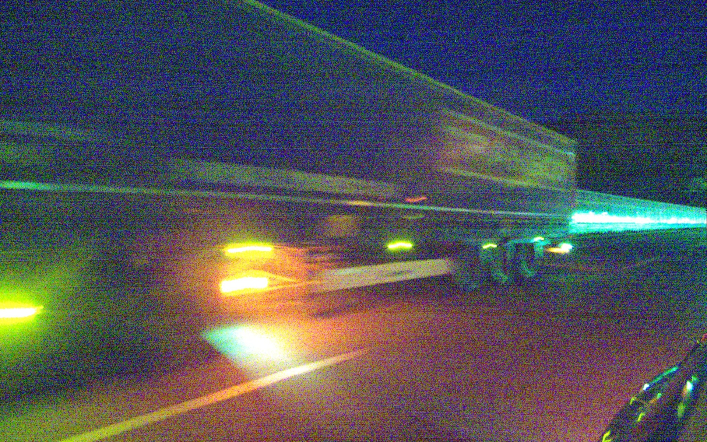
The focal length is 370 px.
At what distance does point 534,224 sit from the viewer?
30.0ft

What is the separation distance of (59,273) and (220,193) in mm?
1560

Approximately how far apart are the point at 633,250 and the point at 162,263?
21669 mm

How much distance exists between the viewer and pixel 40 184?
300 centimetres

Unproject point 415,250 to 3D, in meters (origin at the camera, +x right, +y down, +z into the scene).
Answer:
(1.28, 0.62, 7.03)

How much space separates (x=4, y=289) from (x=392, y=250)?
5.01 meters

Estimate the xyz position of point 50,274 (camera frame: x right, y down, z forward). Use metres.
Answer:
(-2.66, 0.50, 3.26)

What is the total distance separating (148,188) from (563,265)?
40.9 ft

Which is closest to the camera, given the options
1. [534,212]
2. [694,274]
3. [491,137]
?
[491,137]

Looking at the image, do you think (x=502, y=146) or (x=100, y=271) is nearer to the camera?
(x=100, y=271)

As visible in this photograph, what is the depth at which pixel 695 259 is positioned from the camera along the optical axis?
14.3m

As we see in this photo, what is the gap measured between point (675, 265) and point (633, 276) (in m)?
4.31

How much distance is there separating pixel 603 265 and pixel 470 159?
27.1ft

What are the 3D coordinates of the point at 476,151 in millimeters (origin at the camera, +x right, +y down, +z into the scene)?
(2585, -1282, 7410)

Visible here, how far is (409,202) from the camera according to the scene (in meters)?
5.99

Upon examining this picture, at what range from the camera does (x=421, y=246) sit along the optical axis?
7171 millimetres

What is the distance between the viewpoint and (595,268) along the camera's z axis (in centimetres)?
1124

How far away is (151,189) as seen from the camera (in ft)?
11.5

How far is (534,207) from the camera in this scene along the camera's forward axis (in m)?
9.22

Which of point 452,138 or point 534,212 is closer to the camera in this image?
point 452,138

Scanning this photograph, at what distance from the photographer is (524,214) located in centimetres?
874

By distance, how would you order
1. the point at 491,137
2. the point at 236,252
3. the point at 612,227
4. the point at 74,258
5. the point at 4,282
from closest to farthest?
the point at 4,282, the point at 74,258, the point at 236,252, the point at 491,137, the point at 612,227
